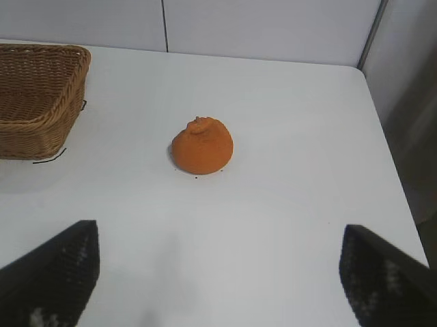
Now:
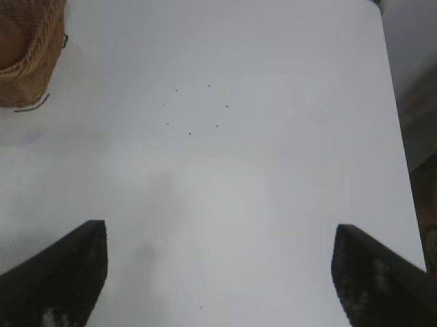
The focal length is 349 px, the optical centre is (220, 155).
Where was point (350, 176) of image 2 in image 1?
[353, 215]
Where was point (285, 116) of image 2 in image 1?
[286, 162]
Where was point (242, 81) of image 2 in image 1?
[244, 133]
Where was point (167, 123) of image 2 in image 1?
[175, 170]
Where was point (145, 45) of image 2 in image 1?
[155, 107]
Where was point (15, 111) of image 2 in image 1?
[33, 163]
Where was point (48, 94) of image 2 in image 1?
[65, 148]
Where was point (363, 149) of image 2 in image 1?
[363, 190]
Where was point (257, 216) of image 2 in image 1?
[264, 254]
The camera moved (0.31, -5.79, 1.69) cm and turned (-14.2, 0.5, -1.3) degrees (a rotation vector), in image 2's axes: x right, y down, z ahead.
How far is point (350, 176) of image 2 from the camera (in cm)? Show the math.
Match in image 1: (353, 215)
Lens distortion: small
With the camera's turn undone = (353, 215) rotated by (14.2, -0.5, 1.3) degrees = (347, 131)
Disparity in y = 131 - 176 = -45 px
Pixels from centre = 131 - 155 = -24 px
Depth = (focal length · move down - pixels from centre · move ahead) / disparity = (349 · (-5.79) - (-24) · 1.69) / (-45) = (-2020.71 - (-40.56)) / (-45) = -1980.15 / (-45) = 44.0 cm
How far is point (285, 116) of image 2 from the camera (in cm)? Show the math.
Match in image 1: (286, 162)
Lens distortion: small
With the camera's turn undone = (286, 162) rotated by (14.2, -0.5, 1.3) degrees = (285, 76)
Disparity in y = 76 - 116 = -40 px
Pixels from centre = 76 - 155 = -79 px
Depth = (focal length · move down - pixels from centre · move ahead) / disparity = (349 · (-5.79) - (-79) · 1.69) / (-40) = (-2020.71 - (-133.51)) / (-40) = -1887.2 / (-40) = 47.2 cm
